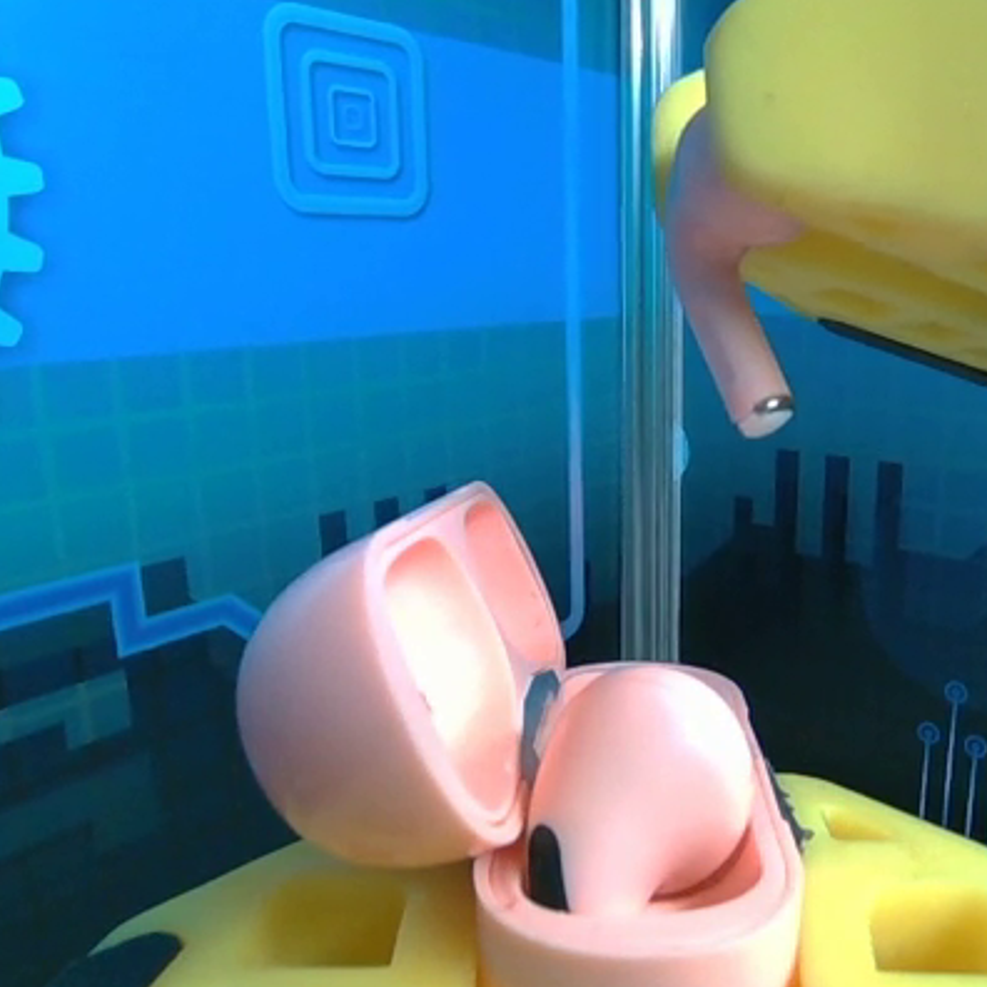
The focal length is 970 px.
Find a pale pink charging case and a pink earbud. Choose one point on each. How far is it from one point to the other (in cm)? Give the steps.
Pale pink charging case: pixel (385, 679), depth ≈ 5.6 cm
Pink earbud: pixel (639, 811), depth ≈ 6.0 cm
Gap across the image ≈ 1.7 cm
Depth gap = 6.0 − 5.6 = 0.4 cm
Distance = √(gap across the image² + depth gap²) = √(1.7² + 0.4²) = 1.7 cm
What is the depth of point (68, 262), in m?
0.468
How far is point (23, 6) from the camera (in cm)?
44.0
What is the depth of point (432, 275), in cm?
65.0
